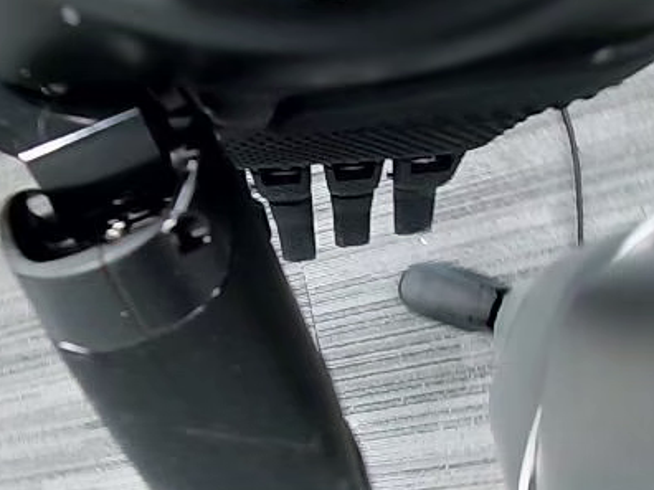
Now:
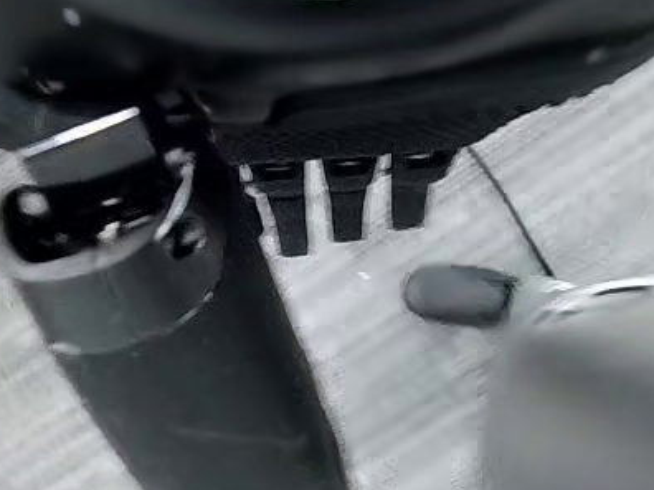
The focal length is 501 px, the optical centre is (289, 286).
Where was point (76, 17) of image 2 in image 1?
on the gripper
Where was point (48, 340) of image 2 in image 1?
on the gripper
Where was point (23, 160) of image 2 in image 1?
on the gripper
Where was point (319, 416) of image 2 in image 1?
on the gripper
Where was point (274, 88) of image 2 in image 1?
on the gripper
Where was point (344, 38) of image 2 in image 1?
on the gripper
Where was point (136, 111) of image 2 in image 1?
on the gripper
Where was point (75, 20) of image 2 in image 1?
on the gripper
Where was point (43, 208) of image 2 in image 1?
on the gripper
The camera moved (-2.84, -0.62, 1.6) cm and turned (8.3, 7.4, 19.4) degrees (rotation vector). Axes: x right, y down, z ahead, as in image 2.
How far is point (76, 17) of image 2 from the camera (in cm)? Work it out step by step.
Same point in image 1: it moves with the camera, so can't triangulate
Depth ~ 4.5 cm
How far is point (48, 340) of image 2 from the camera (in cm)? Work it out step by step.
Same point in image 1: it moves with the camera, so can't triangulate
Depth ~ 6.1 cm
